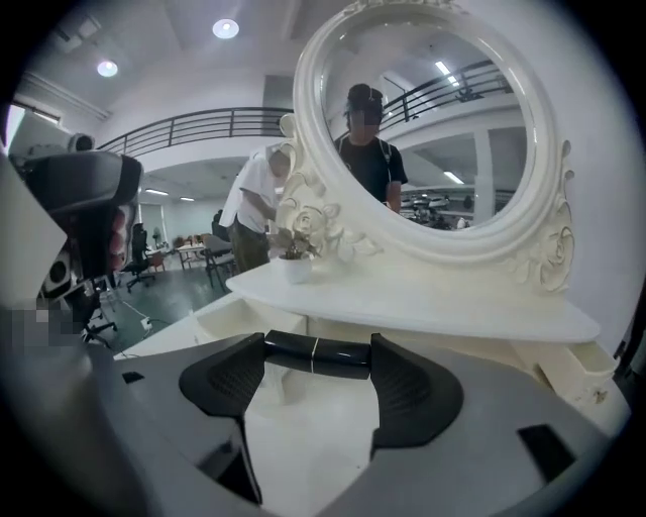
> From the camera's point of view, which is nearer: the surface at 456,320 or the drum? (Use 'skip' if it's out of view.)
skip
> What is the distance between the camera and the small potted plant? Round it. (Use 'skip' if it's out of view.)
Measured from the camera, the small potted plant is 0.24 m away.
